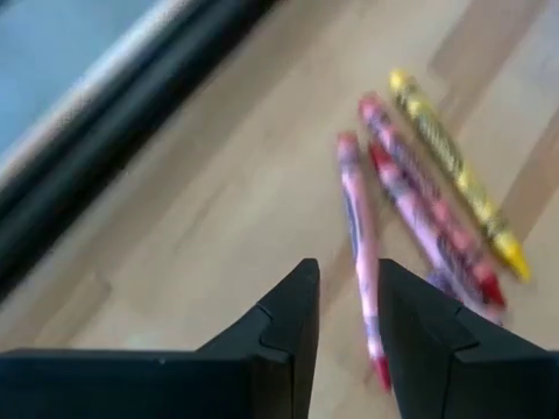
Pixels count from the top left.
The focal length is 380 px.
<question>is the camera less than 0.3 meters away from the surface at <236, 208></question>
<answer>yes</answer>
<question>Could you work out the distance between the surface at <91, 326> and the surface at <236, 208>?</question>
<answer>It comes to 0.067 meters.</answer>
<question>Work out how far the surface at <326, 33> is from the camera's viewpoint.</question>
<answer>Roughly 0.163 meters.</answer>
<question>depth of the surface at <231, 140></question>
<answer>Maybe 0.155 meters.</answer>
